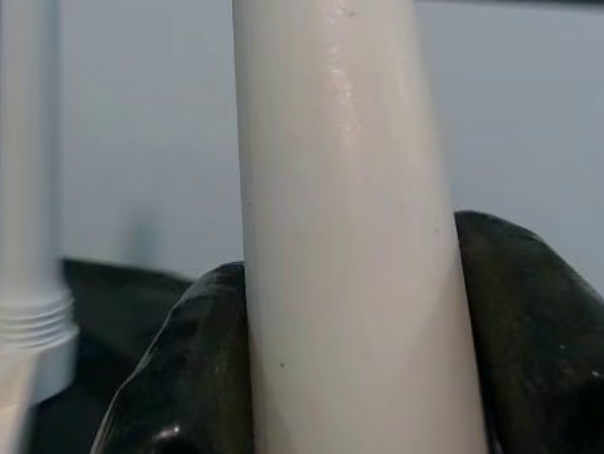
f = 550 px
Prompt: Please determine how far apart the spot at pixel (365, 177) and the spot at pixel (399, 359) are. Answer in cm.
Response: 2.5 cm.

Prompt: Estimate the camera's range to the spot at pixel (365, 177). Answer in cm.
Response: 7.6 cm.

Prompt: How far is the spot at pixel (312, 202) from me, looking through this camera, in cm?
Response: 7.6 cm.

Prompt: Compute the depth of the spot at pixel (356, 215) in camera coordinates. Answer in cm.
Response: 7.5 cm.

